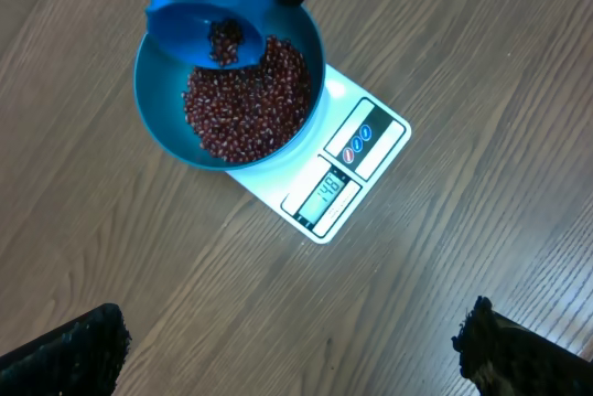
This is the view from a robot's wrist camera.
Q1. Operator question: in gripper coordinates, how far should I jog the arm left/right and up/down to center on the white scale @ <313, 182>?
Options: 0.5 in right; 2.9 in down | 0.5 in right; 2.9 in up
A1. 0.5 in right; 2.9 in down

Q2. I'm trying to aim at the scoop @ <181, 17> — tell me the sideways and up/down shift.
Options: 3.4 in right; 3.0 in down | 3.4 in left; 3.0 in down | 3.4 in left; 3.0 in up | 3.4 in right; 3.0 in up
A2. 3.4 in left; 3.0 in up

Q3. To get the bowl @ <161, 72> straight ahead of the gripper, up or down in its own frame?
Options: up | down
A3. up

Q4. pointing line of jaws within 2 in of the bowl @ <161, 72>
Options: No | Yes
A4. No

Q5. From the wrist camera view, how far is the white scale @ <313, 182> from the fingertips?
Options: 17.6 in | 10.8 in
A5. 10.8 in

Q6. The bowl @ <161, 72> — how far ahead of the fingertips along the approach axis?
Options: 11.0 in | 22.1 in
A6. 11.0 in

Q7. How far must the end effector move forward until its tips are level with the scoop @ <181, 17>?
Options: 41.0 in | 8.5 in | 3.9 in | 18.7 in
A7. 8.5 in

